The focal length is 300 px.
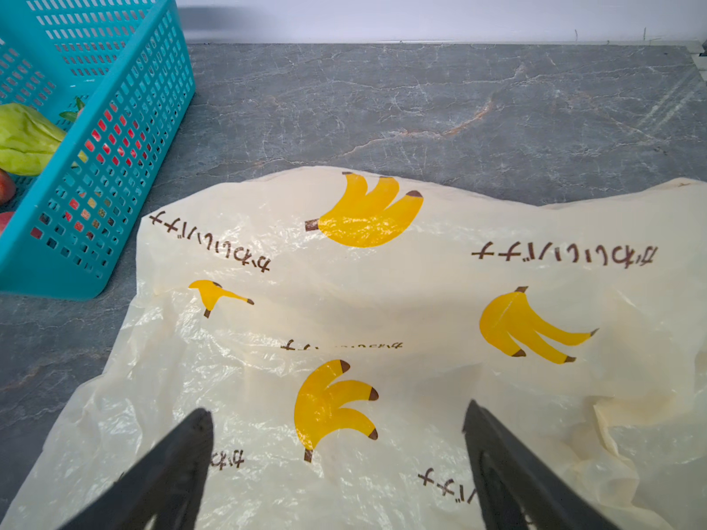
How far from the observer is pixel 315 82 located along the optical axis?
36.5cm

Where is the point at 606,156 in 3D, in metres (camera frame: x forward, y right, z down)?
(0.297, 0.243, -0.099)

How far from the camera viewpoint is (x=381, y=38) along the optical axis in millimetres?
399

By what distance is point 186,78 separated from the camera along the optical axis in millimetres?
337

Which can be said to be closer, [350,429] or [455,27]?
[350,429]

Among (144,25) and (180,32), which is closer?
(144,25)

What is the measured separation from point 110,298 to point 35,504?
14.1 centimetres

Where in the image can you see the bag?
(415, 285)

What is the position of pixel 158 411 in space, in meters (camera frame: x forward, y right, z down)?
(0.217, -0.145, 0.102)

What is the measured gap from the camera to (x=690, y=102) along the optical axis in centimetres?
32.0

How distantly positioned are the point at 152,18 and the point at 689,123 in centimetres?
52.6

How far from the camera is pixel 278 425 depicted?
0.678 ft

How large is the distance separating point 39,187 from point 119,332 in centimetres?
11.8

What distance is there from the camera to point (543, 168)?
29.5 centimetres

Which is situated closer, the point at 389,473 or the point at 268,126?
the point at 389,473

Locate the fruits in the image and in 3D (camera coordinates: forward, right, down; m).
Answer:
(20, 138), at (0.286, -0.345, -0.123)

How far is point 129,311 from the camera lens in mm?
246

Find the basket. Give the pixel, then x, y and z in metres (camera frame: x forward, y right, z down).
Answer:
[93,230], at (0.233, -0.214, -0.027)

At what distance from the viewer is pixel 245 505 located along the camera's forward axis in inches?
7.55

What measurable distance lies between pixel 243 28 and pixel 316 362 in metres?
0.458
